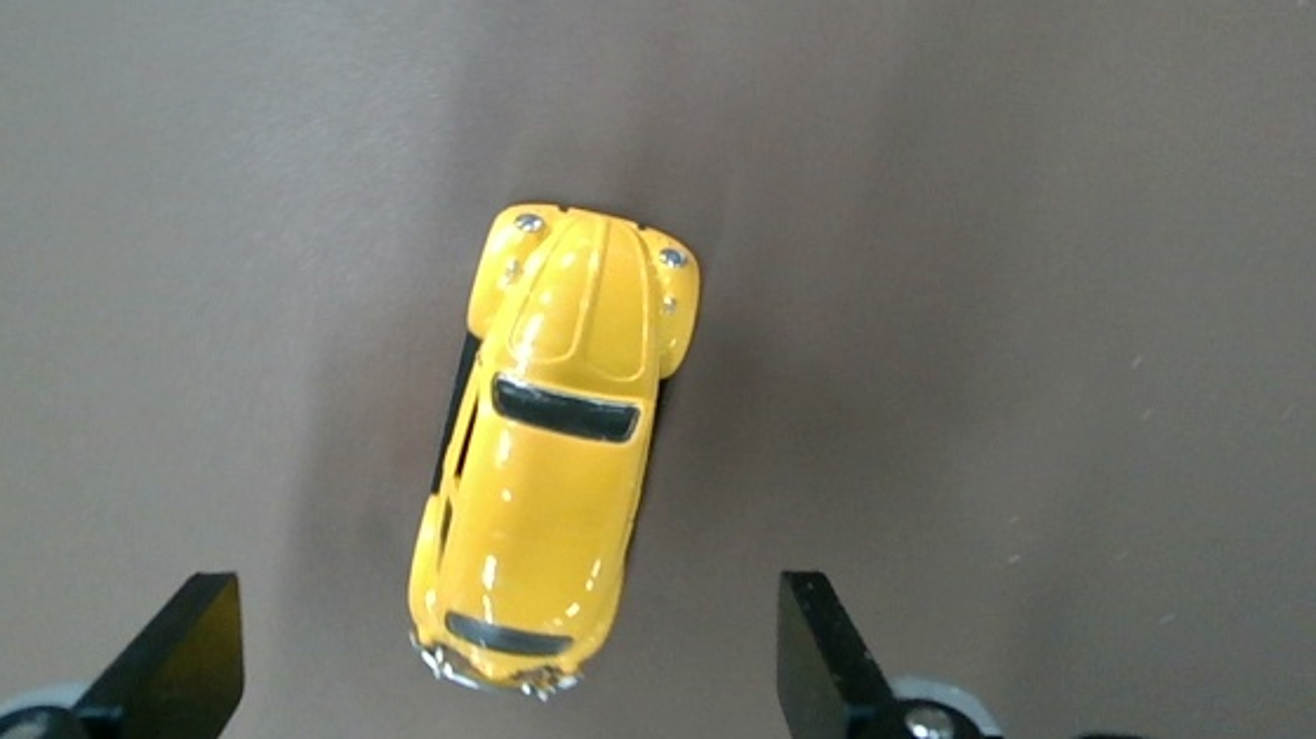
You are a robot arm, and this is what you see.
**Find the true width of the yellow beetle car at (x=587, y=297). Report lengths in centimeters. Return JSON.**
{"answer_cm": 4.1}

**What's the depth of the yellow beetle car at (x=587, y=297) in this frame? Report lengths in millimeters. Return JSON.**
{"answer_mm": 185}

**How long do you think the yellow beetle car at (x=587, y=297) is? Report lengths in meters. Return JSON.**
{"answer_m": 0.110}

